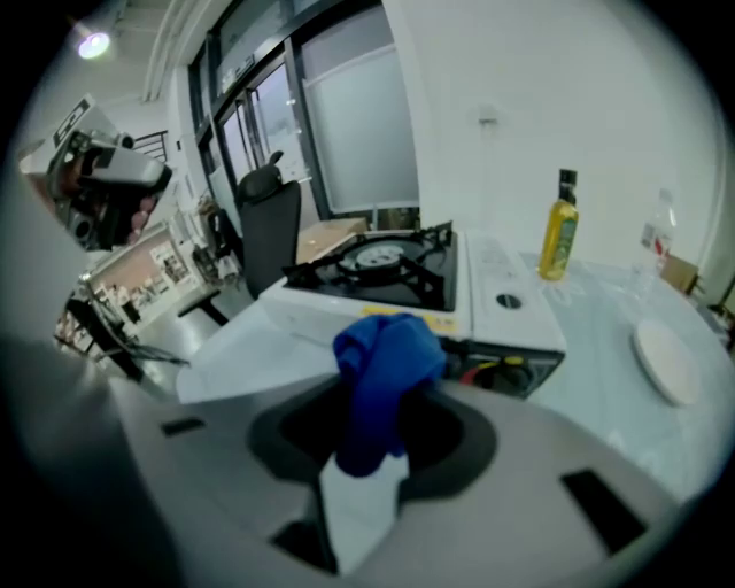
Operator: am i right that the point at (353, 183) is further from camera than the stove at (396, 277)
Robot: Yes
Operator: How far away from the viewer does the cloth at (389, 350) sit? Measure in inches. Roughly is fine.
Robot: Depth: 4 in.
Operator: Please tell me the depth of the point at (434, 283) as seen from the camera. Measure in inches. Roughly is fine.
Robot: 6 in or so.
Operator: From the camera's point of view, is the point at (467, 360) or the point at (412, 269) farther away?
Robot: The point at (412, 269) sits farther back.
